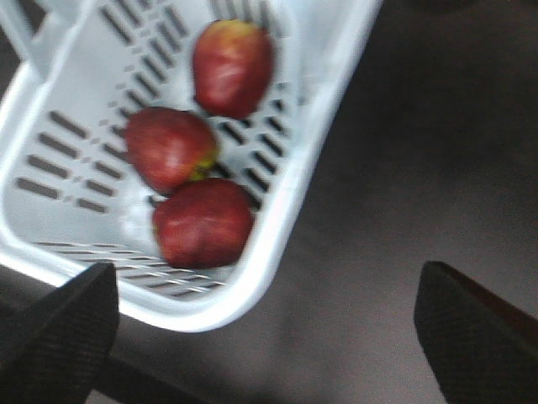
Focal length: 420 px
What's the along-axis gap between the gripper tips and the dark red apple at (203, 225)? 17.6 cm.
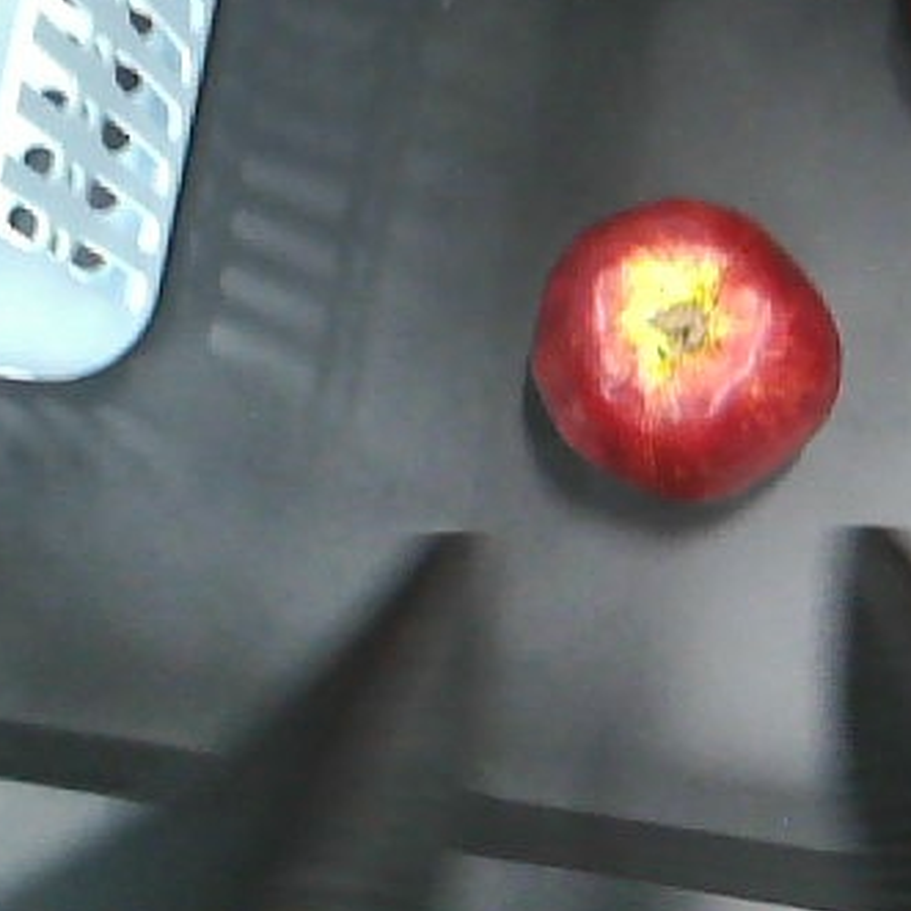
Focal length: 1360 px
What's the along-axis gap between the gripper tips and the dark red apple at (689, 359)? 17.7 cm.
